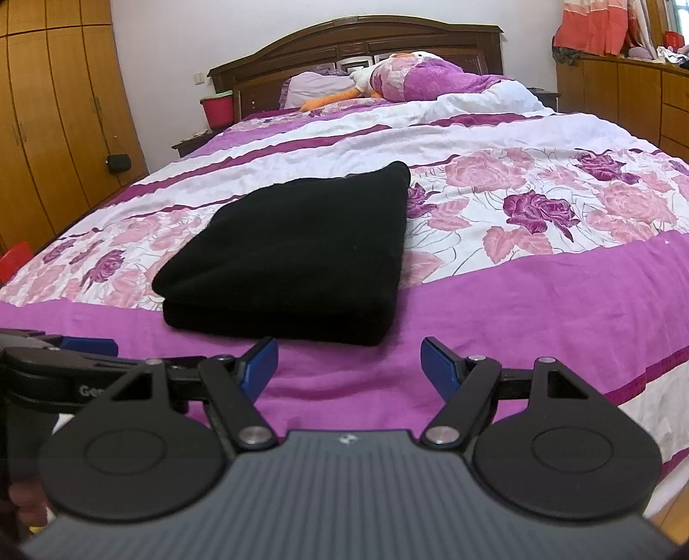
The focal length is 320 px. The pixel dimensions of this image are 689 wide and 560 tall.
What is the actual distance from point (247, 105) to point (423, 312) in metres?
2.231

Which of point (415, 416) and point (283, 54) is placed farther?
point (283, 54)

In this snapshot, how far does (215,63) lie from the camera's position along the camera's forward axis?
1.911 meters

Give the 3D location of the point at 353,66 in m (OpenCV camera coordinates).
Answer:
(0.025, -1.353, 1.873)

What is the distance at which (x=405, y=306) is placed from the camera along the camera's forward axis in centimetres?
22.7

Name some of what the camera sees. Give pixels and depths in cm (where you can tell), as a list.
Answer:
- wooden headboard (353,38): 176.6 cm
- plush toy (366,82)
- red bucket (217,110): 191.6 cm

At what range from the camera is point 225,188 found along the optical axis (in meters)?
0.556

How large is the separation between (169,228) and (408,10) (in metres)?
2.173

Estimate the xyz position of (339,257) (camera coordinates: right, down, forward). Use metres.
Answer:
(-0.006, -0.006, 0.208)

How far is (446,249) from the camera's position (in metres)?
0.269

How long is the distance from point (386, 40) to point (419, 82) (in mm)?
1117

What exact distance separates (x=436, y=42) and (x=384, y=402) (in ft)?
7.525

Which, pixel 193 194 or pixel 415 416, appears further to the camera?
pixel 193 194

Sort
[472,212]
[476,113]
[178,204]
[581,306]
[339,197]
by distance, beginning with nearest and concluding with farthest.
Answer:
[581,306] < [339,197] < [472,212] < [178,204] < [476,113]

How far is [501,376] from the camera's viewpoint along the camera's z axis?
0.081 meters

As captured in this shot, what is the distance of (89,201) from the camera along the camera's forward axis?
1.739 meters

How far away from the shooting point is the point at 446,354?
0.105 meters

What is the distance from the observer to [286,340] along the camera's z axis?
21.9cm
